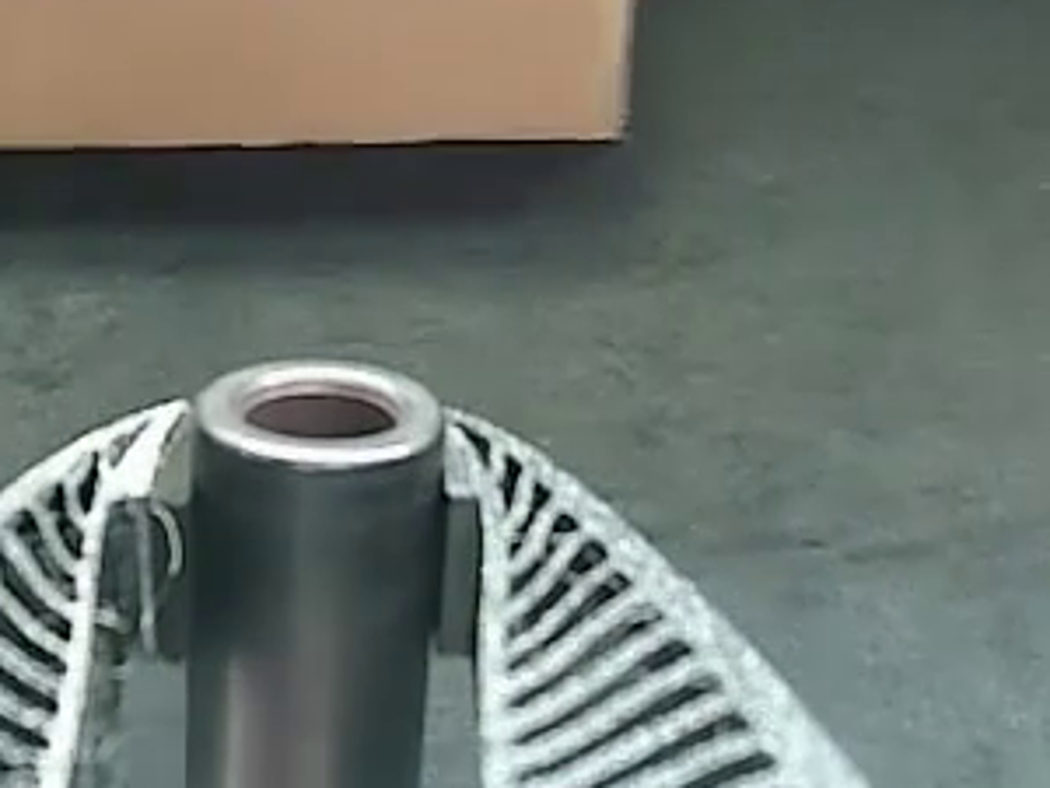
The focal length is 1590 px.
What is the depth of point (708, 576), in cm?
21.8
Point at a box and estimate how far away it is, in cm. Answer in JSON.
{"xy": [253, 36], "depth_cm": 26.2}
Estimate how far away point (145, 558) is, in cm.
11.5
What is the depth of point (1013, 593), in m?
0.208
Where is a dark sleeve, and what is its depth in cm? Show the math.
Pixel: (313, 618)
Opposite edges: (181, 621), (443, 633)
Apparent span = √((443 - 181)² + (633 - 621)²) = 262 px
True span ≈ 2.0 cm
Depth = focal length × true span / apparent span = 1590 × 2.0 / 262 = 12.1 cm
